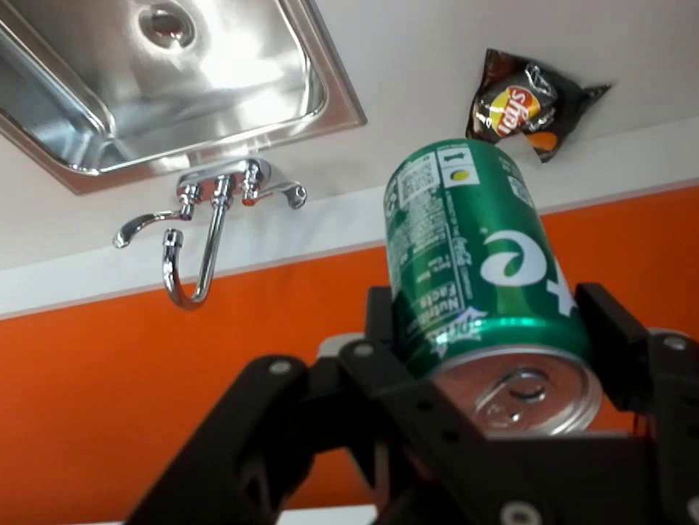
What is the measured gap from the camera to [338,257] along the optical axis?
796mm

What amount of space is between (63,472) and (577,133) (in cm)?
85.9

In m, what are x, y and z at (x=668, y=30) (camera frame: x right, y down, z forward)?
(0.354, -0.257, 0.570)

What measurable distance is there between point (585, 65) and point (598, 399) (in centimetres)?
59.2

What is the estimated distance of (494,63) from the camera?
61.8 centimetres

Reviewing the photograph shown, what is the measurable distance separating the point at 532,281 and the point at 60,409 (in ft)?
2.91

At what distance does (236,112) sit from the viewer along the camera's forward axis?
29.82 inches

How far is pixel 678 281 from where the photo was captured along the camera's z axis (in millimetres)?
613

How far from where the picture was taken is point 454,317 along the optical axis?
128mm

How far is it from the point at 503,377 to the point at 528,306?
0.061 feet

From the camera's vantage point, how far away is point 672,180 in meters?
0.66

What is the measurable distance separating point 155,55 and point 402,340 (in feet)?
2.25

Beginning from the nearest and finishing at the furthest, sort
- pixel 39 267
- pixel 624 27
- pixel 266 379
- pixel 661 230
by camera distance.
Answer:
pixel 266 379 < pixel 624 27 < pixel 661 230 < pixel 39 267

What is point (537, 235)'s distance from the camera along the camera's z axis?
0.493ft

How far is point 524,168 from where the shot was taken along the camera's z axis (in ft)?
2.44

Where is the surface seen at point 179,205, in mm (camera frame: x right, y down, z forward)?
(-267, -89, 869)

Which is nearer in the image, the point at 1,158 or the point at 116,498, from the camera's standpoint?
the point at 116,498

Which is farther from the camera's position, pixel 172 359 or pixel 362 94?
pixel 172 359

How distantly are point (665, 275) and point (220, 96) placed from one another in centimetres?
62.0

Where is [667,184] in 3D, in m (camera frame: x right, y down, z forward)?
(0.410, -0.101, 0.662)

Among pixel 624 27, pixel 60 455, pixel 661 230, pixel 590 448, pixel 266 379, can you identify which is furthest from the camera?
pixel 60 455

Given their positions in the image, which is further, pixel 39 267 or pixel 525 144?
pixel 39 267

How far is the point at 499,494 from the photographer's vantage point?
0.07 meters
